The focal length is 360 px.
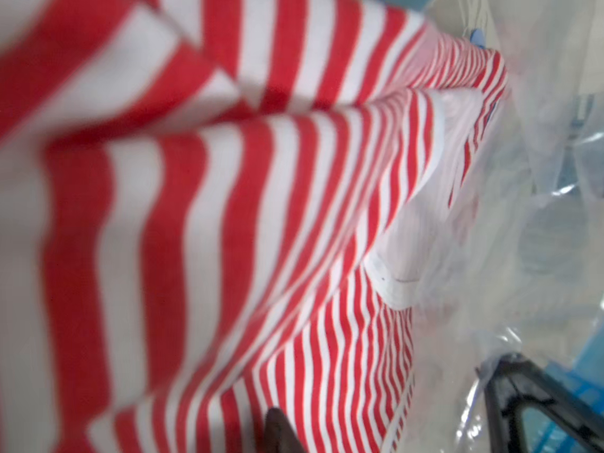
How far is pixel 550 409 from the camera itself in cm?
16.2

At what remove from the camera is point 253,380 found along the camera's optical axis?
0.109 m

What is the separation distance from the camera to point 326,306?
0.479 ft

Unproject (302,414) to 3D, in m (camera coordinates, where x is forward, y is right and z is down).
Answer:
(0.138, -0.001, 0.066)

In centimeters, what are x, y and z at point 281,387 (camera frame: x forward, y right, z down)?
(12.6, -0.8, 5.2)

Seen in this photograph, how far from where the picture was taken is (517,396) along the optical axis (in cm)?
16.6

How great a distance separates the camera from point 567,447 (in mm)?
168

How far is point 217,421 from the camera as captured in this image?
0.095 metres

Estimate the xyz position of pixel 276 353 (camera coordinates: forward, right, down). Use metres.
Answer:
(0.121, -0.010, 0.040)

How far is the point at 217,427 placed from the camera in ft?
0.309

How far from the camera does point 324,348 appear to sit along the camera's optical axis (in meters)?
0.149

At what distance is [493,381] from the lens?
16.8cm
